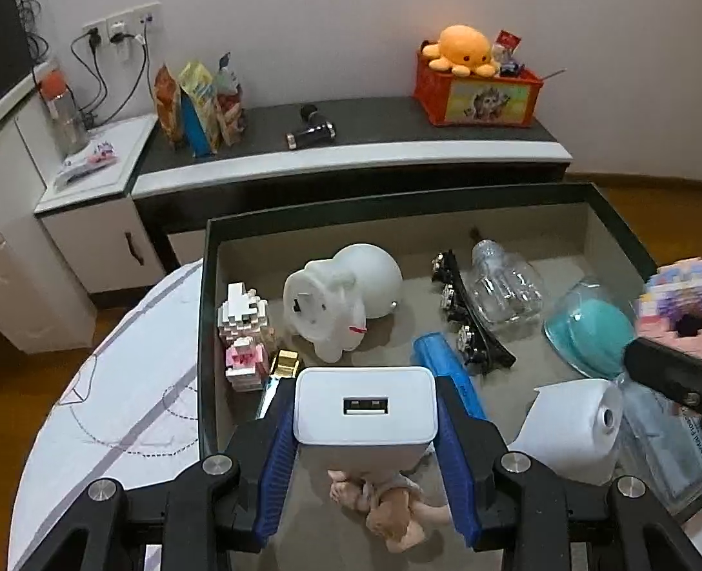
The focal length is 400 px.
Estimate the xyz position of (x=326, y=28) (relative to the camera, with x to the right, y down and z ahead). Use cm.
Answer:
(-7.2, -71.9, 95.0)

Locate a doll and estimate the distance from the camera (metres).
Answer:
[389, 506], 0.137 metres

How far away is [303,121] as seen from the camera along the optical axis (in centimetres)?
101.7

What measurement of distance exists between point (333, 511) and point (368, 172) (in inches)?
33.13

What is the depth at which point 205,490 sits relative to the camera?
0.227 ft

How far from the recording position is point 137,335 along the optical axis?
23.9cm

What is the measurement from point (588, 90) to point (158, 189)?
148.2 cm

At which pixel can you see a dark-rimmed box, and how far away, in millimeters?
(206, 313), 191 millimeters

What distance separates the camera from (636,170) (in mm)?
1508

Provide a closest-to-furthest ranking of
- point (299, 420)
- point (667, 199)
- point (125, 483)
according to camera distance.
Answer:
point (299, 420) < point (125, 483) < point (667, 199)

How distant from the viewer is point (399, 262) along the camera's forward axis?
26.9cm

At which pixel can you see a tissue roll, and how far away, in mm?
(570, 422), 150 mm

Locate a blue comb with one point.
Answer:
[450, 371]

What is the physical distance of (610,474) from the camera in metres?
0.153

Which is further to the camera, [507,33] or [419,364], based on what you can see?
[507,33]

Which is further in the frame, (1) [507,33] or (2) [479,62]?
(1) [507,33]

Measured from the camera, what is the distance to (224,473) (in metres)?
0.075

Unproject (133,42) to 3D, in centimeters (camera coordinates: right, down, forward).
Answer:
(-61.5, -67.8, 83.8)

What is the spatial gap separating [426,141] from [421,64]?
0.896 feet

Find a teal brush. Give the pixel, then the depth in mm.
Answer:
[591,332], 206 mm

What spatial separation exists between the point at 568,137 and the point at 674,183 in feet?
3.089

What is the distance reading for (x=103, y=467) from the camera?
0.592ft

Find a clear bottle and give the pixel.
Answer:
[502,283]
